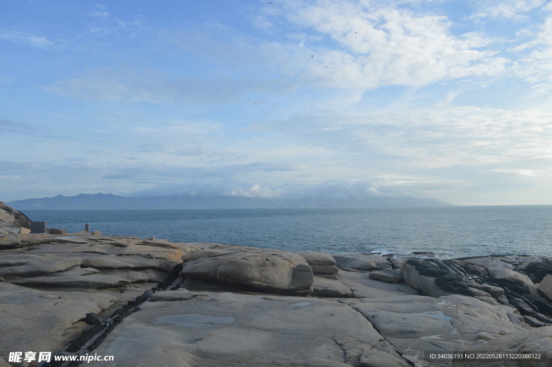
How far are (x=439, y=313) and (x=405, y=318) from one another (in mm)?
1218

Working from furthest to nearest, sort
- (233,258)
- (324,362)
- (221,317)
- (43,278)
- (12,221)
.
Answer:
(12,221)
(233,258)
(43,278)
(221,317)
(324,362)

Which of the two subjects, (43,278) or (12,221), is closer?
(43,278)

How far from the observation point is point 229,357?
5.47 metres

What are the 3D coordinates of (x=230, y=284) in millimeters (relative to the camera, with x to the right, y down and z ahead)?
(-1637, 3643, 11570)

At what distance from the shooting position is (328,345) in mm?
6137

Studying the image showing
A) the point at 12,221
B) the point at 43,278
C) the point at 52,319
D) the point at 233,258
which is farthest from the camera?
the point at 12,221

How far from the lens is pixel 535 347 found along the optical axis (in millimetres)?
4516

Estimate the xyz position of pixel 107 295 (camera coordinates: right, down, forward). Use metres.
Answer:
(-4.57, 3.04, 8.73)

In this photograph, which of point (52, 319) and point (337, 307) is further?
point (337, 307)

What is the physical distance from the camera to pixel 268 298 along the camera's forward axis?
929 cm

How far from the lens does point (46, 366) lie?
5.19 meters

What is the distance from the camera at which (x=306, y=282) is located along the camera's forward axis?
12008 millimetres

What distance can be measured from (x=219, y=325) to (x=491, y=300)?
12.5 meters

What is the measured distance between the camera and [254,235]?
57.4 metres

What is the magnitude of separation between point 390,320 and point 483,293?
10.2m

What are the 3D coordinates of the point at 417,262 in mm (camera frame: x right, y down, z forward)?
(7522, 4212, 17109)

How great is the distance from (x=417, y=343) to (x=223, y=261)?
7.32 m

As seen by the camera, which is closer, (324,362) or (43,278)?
(324,362)

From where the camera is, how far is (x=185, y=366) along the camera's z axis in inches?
195

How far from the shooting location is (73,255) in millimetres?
12016

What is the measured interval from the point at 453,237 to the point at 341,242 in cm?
2164

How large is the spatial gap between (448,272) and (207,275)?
11.5m
